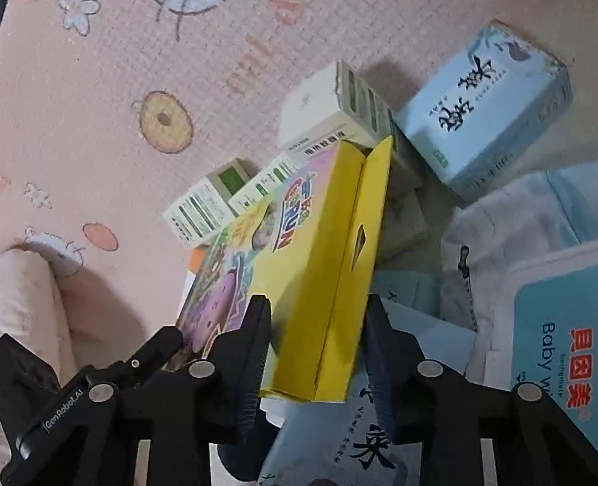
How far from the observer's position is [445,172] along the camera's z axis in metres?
0.163

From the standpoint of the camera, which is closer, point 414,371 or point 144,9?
point 414,371

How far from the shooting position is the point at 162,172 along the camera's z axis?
36.4 centimetres

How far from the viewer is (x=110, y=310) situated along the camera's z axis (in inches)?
22.85

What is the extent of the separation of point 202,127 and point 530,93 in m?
0.277

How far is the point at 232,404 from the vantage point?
0.254 feet

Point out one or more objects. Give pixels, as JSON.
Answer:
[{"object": "baby wipes pack", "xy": [587, 310]}, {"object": "blue tissue box", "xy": [343, 460]}]

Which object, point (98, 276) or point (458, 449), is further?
point (98, 276)

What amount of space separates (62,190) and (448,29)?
49.3cm

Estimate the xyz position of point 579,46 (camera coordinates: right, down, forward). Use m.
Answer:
(0.167, -0.111, 0.123)

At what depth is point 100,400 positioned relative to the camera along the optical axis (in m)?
0.069

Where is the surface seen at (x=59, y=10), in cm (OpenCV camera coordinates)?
(-26.5, -24.1, 23.2)

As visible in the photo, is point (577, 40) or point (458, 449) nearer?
point (458, 449)

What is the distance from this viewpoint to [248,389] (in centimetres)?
8.6

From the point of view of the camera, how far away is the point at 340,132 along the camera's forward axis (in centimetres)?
17.6

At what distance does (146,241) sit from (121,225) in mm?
43

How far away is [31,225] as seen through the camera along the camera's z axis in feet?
1.475

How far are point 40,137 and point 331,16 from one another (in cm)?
40.3
